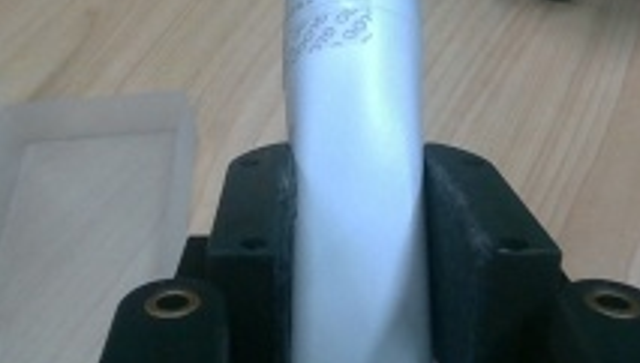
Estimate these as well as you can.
Compute the depth of the silvery-white tube at column 356, row 193 in camera coordinates. Report lengths in centimeters. Return JSON.
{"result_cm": 9.9}
The point at column 37, row 82 or the point at column 353, row 163: which one is nearer the camera? Return JSON.
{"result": "point at column 353, row 163"}
the depth at the point at column 632, row 166? Report lengths in centimeters. Return JSON.
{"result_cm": 21.7}
